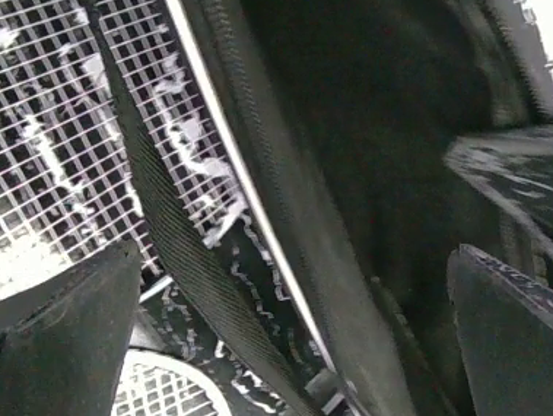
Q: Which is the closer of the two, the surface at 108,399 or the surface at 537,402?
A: The surface at 537,402
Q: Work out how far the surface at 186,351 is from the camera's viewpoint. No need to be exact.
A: Around 0.35 metres
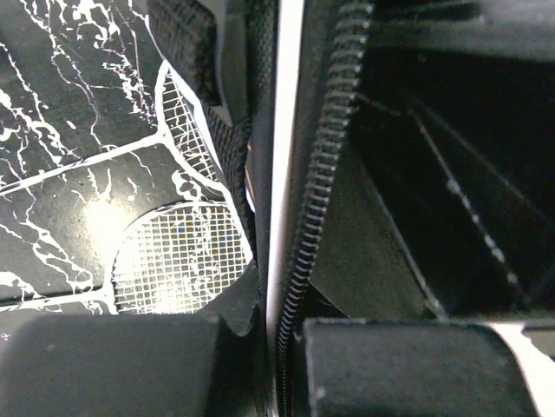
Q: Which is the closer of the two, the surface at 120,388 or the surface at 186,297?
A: The surface at 120,388
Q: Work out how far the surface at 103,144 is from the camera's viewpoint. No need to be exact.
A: Around 0.36 metres
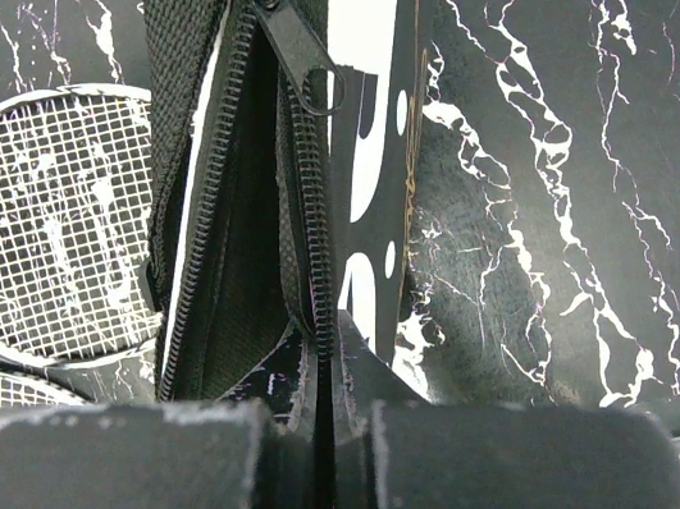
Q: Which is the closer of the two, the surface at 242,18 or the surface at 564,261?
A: The surface at 242,18
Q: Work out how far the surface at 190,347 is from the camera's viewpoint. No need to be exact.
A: Around 0.12 metres
